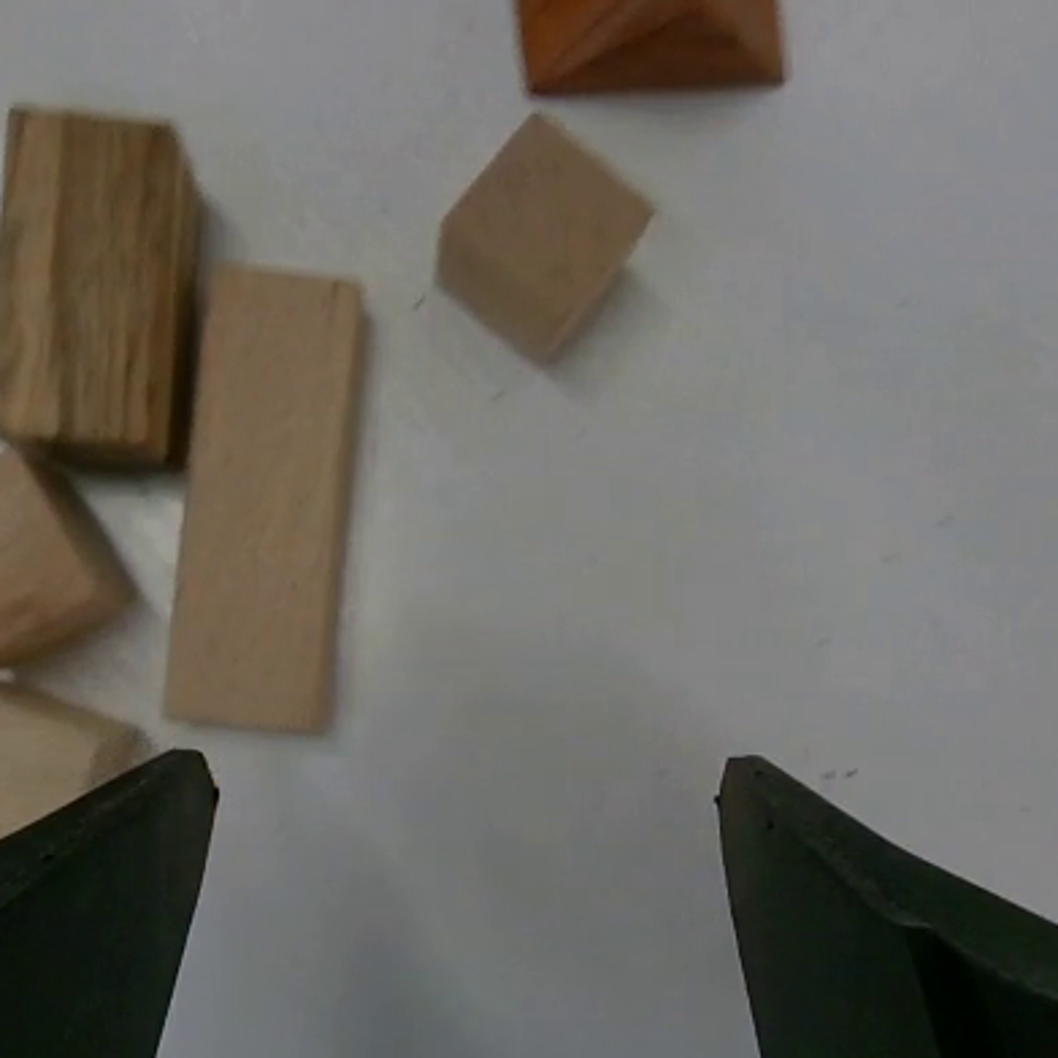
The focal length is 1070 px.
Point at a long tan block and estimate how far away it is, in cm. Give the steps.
Position in the image: (266, 496)
Edges: (246, 730), (288, 272)
Size in pixels = √((288 − 246)² + (730 − 272)²) = 460 px
Real size ≈ 9.0 cm
Depth = focal length × real size / size in pixels = 1070 × 9.0 / 460 = 20.9 cm
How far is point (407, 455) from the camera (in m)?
0.225
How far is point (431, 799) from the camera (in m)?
0.224
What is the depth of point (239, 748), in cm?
21.9
